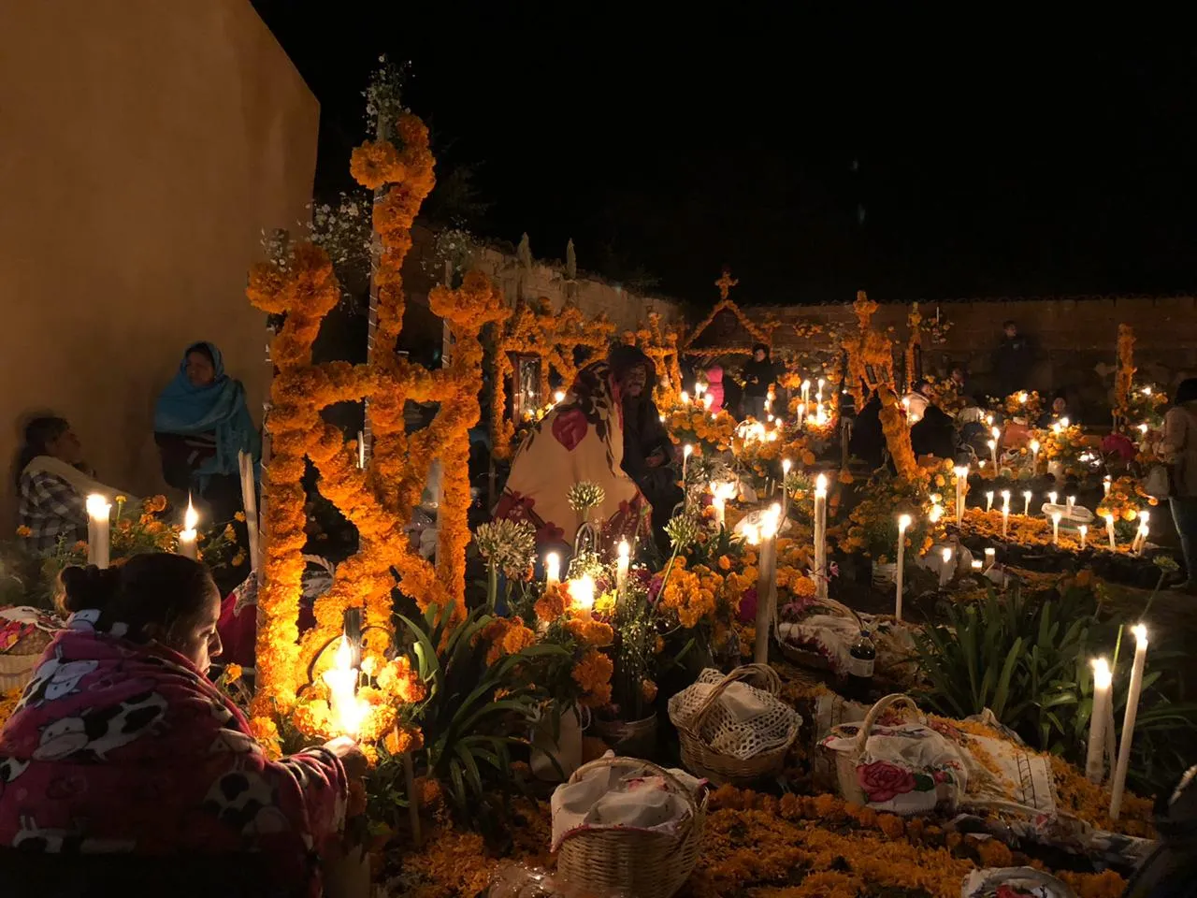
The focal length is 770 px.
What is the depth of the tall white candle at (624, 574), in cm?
355.9
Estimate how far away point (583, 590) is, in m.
3.402
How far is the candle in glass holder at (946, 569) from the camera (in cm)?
580.5
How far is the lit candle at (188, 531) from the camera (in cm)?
335.5
